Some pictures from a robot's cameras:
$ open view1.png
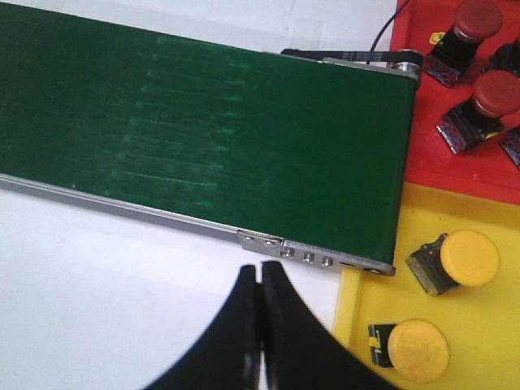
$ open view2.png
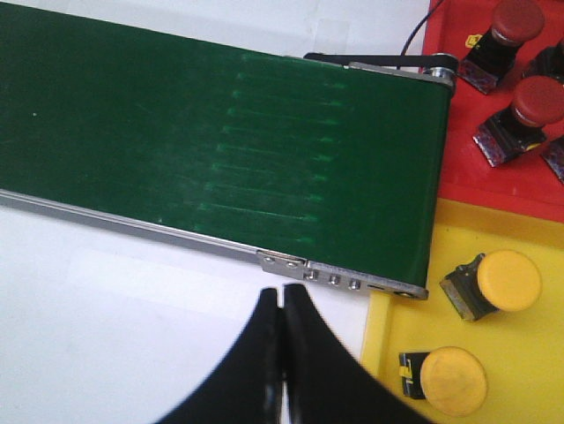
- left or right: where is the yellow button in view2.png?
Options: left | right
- right
